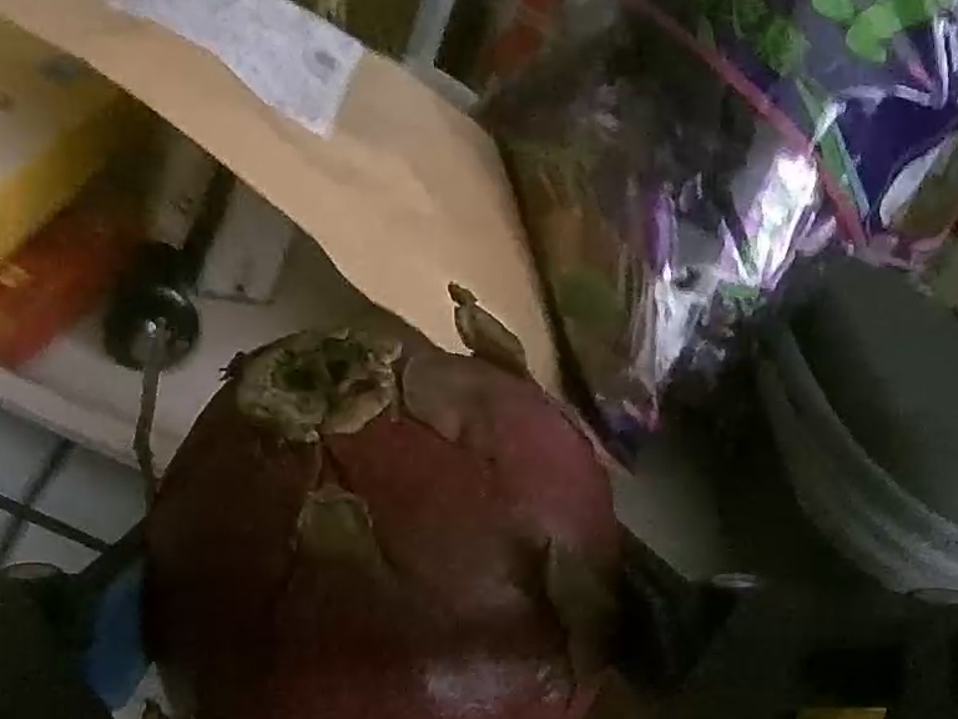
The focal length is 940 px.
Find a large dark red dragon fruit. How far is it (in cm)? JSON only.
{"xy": [384, 539], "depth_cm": 10.0}
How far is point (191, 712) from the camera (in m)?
0.104
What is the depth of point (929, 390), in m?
0.198
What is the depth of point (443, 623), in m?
0.097
